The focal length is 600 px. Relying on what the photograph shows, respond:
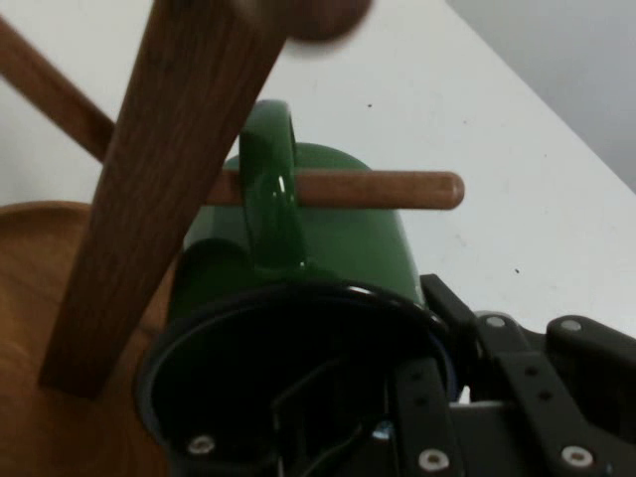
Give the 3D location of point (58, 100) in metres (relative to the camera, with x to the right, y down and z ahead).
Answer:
(-0.063, -0.033, 0.147)

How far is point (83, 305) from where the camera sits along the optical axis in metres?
0.185

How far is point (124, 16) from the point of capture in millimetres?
370

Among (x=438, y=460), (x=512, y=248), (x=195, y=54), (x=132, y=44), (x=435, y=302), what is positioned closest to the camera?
(x=438, y=460)

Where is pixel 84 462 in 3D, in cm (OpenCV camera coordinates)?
(-8.6, 8.3, 22.4)

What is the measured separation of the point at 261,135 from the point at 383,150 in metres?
0.272

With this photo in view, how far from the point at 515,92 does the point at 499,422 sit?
489 mm

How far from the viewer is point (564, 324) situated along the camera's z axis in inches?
5.85

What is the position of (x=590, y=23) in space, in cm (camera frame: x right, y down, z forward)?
(33.9, -26.8, 75.6)

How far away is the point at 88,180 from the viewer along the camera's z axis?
0.297 metres

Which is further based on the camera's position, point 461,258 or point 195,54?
point 461,258

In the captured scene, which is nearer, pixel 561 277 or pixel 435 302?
pixel 435 302

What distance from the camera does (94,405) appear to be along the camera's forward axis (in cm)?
23.6

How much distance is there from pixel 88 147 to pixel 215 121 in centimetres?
4.3

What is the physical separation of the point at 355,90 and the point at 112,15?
169 mm

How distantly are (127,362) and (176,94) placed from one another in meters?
0.156

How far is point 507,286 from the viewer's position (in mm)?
393

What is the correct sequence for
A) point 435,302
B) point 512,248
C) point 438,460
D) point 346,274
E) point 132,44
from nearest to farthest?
point 438,460, point 346,274, point 435,302, point 132,44, point 512,248

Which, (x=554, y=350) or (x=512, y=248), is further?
(x=512, y=248)

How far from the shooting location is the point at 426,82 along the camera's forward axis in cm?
48.7

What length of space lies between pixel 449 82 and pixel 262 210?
0.403 meters

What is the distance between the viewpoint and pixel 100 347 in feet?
0.669

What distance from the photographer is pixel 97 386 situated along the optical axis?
0.747 ft
